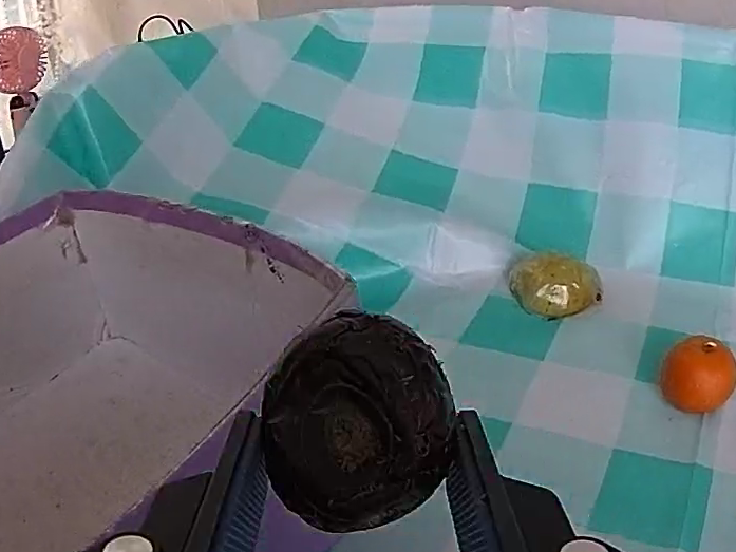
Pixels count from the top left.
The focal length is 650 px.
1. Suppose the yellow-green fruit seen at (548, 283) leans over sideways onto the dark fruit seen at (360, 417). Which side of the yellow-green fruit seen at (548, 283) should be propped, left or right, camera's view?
Left.
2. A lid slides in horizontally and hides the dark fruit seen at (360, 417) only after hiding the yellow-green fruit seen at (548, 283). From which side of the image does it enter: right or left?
Right.
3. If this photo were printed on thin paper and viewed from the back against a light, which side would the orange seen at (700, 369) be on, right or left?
Left.
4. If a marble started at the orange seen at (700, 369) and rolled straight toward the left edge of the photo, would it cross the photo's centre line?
Yes.
